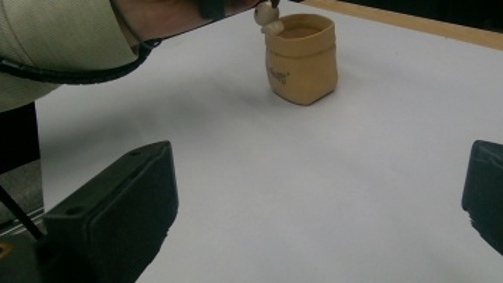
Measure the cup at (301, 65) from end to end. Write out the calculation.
Real span ≈ 10.5 cm
Edges: (299, 14), (303, 104)
Span in pixels = √((303 − 299)² + (104 − 14)²) = 90 px
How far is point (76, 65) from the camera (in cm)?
27.4
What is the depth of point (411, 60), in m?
0.389
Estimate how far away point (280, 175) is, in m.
0.262
